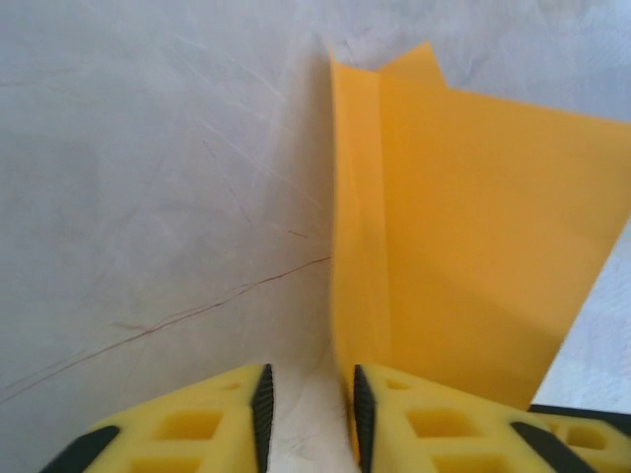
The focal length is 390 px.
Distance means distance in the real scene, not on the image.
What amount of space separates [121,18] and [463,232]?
10.9 centimetres

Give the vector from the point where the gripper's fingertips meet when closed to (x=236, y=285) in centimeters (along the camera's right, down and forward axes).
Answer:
(-1.9, -2.3, 0.4)

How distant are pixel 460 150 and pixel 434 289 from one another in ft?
0.151

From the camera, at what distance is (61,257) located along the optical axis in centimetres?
7.4

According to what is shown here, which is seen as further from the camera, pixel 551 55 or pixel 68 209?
pixel 551 55

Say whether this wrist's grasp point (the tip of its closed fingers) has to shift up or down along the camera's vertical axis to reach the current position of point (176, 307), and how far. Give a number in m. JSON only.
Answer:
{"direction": "up", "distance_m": 0.019}

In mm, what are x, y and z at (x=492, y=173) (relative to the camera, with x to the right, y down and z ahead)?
(59, -21, 125)

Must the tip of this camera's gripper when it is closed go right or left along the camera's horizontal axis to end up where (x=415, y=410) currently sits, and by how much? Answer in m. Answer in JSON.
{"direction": "right", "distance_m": 0.018}

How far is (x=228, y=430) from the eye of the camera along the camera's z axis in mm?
62

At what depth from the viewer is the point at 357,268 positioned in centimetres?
12.1

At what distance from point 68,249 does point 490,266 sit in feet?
0.385

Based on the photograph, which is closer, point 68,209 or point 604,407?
point 68,209

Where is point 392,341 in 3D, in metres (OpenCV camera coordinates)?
(0.028, 0.035, 0.129)

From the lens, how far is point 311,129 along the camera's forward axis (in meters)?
0.106

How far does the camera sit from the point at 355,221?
11.9cm

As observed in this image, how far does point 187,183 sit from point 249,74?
3.1cm

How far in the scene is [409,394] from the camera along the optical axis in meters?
0.072

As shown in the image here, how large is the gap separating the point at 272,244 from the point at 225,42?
5.0cm

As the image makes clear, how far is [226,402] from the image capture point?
7.1 cm

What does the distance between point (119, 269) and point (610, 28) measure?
0.934ft

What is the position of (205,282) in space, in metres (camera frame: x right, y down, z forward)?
(-0.025, 0.011, 0.092)

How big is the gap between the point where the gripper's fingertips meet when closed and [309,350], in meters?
0.021

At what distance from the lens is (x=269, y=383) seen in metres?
0.091

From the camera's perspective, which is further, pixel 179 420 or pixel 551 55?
pixel 551 55

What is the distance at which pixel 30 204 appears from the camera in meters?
0.071

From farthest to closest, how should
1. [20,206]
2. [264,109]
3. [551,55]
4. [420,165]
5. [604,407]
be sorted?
[604,407] → [551,55] → [420,165] → [264,109] → [20,206]

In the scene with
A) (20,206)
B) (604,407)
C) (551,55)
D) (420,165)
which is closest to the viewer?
(20,206)
